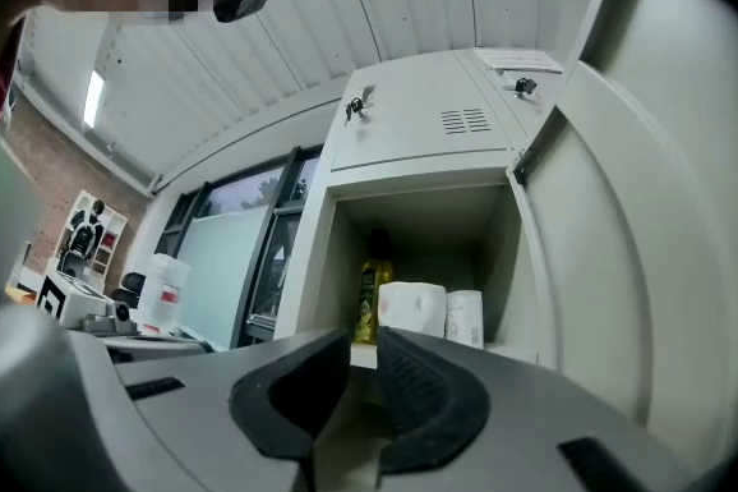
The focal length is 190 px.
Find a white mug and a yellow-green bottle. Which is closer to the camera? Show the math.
White mug: at (407, 306), depth ≈ 23.1 cm
Yellow-green bottle: at (377, 274), depth ≈ 32.2 cm
Compare the depths: 23.1 < 32.2
Closer to the camera: white mug
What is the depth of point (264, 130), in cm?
160.8
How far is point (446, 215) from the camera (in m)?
0.348
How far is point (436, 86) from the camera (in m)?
0.316
